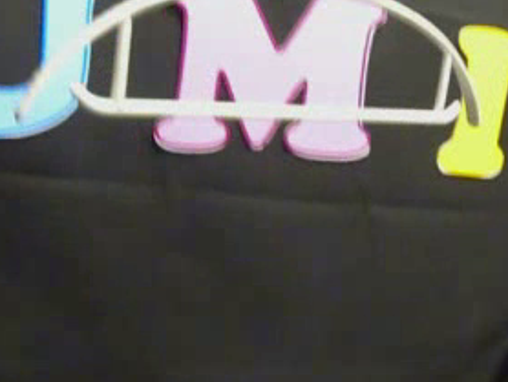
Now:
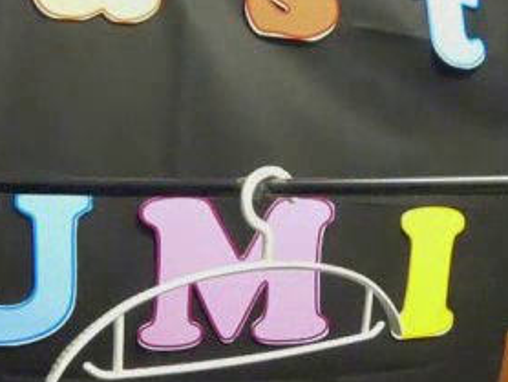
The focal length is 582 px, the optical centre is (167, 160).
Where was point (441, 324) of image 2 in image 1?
[490, 164]
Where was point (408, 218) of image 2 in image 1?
[466, 35]
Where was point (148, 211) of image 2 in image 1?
out of view
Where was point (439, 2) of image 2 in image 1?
out of view
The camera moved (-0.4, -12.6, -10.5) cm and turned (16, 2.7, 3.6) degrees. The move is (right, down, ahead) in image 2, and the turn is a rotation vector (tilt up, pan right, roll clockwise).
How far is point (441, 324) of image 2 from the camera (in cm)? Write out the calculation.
In image 1: (490, 164)
Lens distortion: too large to triangulate
Depth by eye ≈ 104.3 cm
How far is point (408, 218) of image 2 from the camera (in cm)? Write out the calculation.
In image 1: (466, 35)
Lens distortion: too large to triangulate
Depth by eye ≈ 104.7 cm
